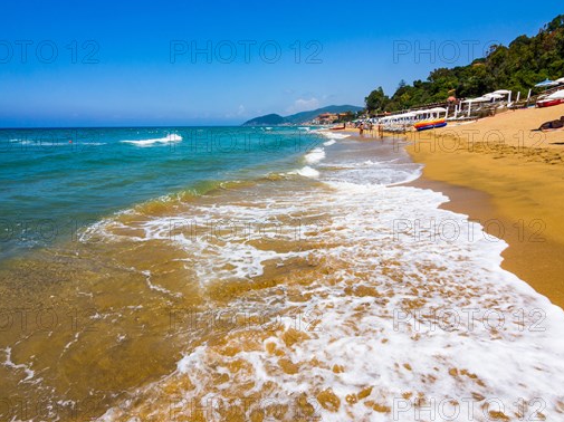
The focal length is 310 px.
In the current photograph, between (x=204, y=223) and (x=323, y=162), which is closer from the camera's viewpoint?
(x=204, y=223)

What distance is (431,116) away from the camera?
184 feet

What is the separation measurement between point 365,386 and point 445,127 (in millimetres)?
42871

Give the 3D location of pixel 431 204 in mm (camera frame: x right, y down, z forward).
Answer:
(4392, -192, 9195)

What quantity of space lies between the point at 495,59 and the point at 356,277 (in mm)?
86682

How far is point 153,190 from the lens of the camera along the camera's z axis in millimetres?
13388

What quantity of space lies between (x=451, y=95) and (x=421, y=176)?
68889 millimetres

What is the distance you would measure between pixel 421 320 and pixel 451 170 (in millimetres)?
12268

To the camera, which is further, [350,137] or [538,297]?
[350,137]

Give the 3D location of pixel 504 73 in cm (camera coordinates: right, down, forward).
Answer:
(4005, -2491, 5565)

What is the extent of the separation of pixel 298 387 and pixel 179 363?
139 cm

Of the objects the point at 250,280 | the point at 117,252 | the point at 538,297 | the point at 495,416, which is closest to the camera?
the point at 495,416

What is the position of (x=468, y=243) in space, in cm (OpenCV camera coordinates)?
(362, 63, 612)

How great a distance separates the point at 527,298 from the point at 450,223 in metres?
3.39

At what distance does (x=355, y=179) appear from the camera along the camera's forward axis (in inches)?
579

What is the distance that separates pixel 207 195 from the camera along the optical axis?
1227cm

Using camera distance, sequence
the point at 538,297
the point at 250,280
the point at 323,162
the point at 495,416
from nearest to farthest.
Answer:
the point at 495,416
the point at 538,297
the point at 250,280
the point at 323,162

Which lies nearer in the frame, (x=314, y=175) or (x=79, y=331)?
(x=79, y=331)

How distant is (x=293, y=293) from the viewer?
4.90 metres

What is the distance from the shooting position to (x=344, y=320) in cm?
407

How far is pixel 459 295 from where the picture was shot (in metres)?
4.47

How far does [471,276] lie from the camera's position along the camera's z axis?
195 inches

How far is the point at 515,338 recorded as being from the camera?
3.54 m
